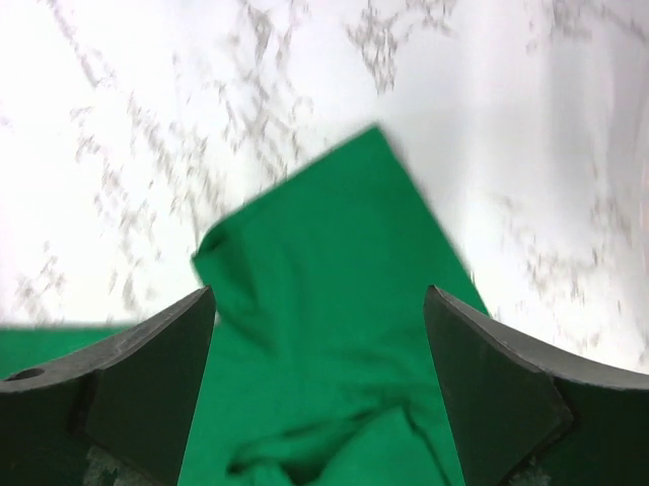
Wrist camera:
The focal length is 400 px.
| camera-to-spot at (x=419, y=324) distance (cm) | 26.5 |
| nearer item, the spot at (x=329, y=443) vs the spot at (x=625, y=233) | spot at (x=625, y=233) |
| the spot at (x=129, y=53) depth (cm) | 29.9 |
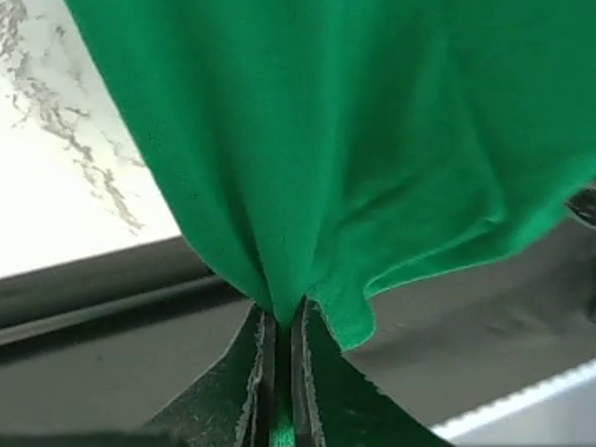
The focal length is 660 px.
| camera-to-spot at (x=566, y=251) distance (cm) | 34.1 |
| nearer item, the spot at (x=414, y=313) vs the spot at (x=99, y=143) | spot at (x=99, y=143) |
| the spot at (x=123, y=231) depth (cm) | 22.6 |
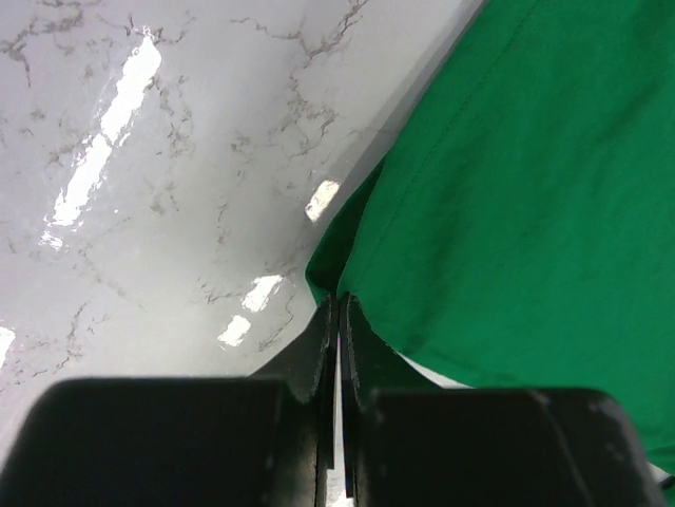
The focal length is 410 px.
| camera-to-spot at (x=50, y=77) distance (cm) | 11.6 |
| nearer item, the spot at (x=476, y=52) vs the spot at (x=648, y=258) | spot at (x=476, y=52) |
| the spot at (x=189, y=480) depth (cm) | 3.0 |
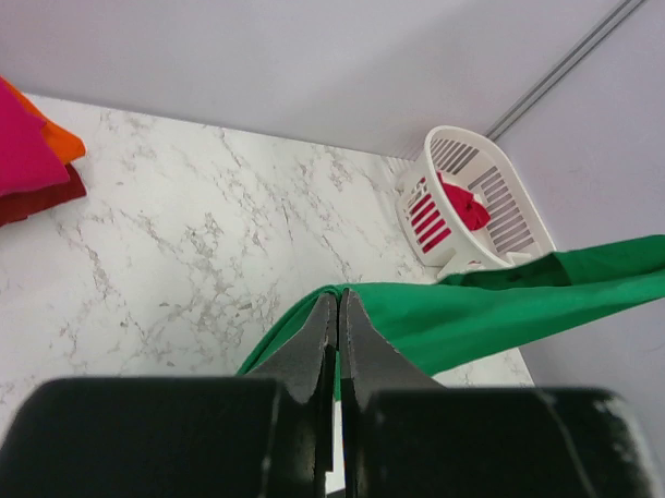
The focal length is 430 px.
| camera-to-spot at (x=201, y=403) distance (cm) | 3.4 |
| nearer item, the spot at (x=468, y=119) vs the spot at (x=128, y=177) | spot at (x=128, y=177) |
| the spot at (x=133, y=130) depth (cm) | 78.5 |
